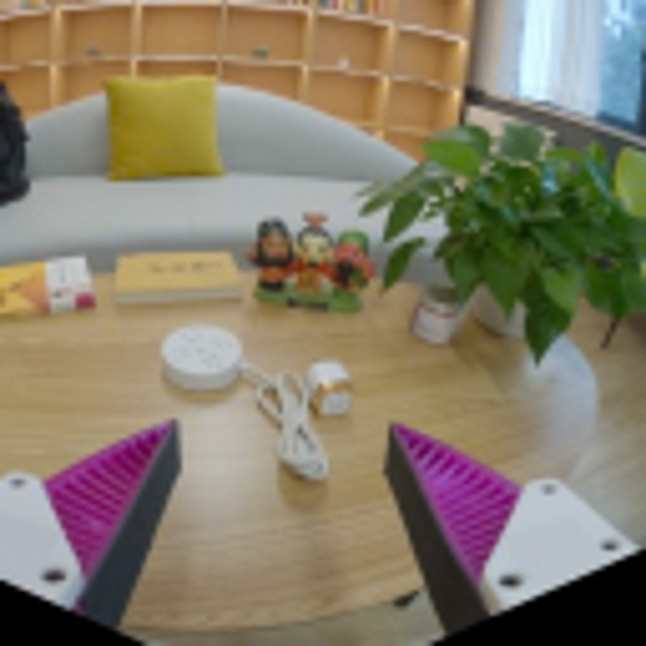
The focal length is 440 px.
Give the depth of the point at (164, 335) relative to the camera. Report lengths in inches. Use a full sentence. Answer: In camera coordinates, the point at (164, 335) has a depth of 22.9 in.
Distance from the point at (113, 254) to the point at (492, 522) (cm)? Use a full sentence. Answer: distance from the point at (492, 522) to the point at (113, 254) is roughly 105.2 cm
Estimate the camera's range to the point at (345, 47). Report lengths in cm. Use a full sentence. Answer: The camera sees the point at (345, 47) at a depth of 256.0 cm.
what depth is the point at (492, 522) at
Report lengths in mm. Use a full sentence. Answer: From where the picture was taken, the point at (492, 522) is about 95 mm away.
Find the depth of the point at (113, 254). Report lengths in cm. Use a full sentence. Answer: The point at (113, 254) appears at a camera distance of 97.1 cm.
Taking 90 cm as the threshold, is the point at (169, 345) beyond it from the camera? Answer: no
